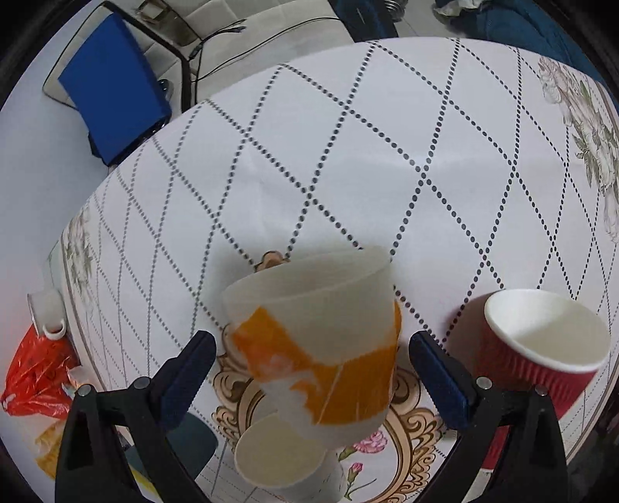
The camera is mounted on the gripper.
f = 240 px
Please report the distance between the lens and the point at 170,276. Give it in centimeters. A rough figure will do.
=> 18 cm.
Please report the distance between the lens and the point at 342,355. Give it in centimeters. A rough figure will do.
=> 8 cm.
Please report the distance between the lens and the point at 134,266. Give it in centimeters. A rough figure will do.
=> 19 cm.
